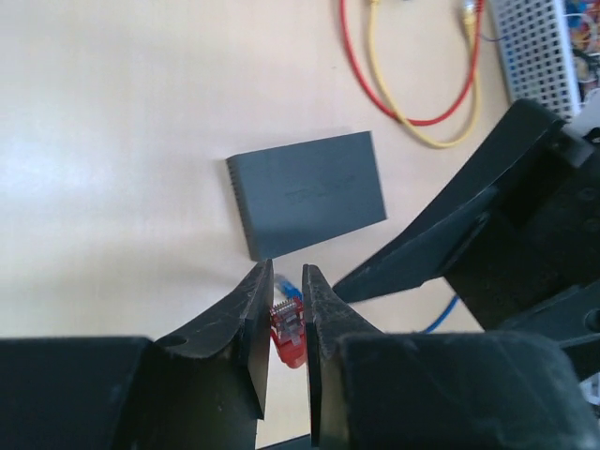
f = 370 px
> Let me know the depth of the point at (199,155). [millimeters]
327
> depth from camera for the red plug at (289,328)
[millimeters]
150
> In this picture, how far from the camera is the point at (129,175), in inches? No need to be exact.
12
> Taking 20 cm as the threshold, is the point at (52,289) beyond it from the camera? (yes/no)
yes
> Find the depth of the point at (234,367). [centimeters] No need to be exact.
6
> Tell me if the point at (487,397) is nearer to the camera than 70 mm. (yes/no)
yes
